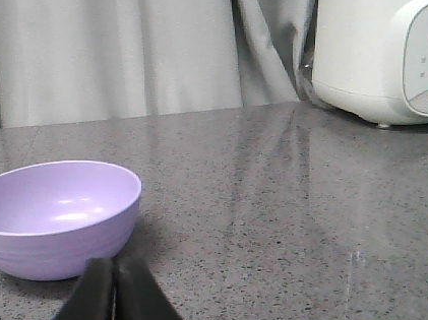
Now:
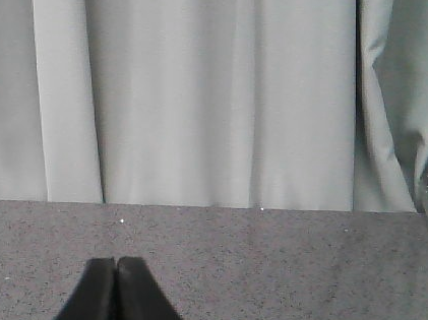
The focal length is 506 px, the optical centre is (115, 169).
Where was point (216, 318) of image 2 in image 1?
hidden
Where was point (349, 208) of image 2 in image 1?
[240, 104]
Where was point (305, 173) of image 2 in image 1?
[195, 73]
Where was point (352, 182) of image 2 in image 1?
[238, 76]
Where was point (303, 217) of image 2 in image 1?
[199, 115]
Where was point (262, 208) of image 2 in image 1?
[160, 114]
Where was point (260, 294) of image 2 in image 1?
[160, 159]
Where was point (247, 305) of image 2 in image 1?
[148, 166]
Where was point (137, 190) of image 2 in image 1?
[35, 113]
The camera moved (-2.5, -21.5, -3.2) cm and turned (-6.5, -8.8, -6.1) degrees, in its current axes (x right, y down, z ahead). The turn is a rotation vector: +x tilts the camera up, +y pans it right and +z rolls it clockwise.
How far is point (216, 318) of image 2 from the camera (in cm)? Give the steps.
In image 1: hidden, so can't triangulate
Estimated depth ≈ 57.0 cm
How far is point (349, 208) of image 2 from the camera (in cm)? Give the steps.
In image 1: (240, 104)
Lens distortion: small
With the camera's turn undone = (240, 104) rotated by (6.5, 8.8, 6.1) degrees = (340, 59)
Disparity in y = 59 - 208 = -149 px
Pixels from centre = 59 - 169 = -110 px
Depth = (focal length × move down - pixels from centre × move ahead) / disparity = (506 × (-21.5) - (-110) × (-3.2)) / (-149) = (-10879 - 352) / (-149) = -11231 / (-149) = 75.4 cm
